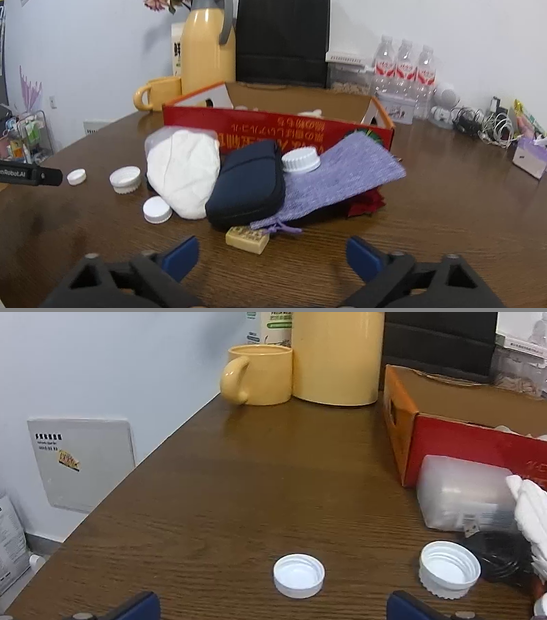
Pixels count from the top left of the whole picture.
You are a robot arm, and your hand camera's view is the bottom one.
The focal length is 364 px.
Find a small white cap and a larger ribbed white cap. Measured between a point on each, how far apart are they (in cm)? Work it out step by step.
Small white cap: at (299, 575), depth ≈ 20.8 cm
Larger ribbed white cap: at (450, 570), depth ≈ 20.5 cm
Gap in the image plane ≈ 9.5 cm
Depth gap = 20.8 − 20.5 = 0.3 cm
Total distance = √(gap in the image plane² + depth gap²) = √(9.5² + 0.3²) = 9.5 cm
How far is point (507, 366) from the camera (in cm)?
52.5
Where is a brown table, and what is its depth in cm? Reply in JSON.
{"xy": [203, 496], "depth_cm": 29.8}
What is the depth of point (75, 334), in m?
0.785
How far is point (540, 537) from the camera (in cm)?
18.5
